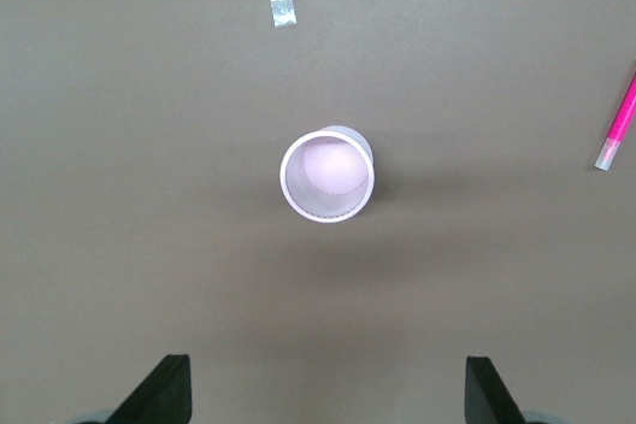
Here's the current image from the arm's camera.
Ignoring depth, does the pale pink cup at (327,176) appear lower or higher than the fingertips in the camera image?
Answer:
higher
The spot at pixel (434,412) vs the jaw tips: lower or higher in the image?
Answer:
lower
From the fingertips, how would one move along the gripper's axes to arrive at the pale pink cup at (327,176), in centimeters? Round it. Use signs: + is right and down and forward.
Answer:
(-3, -5, 37)
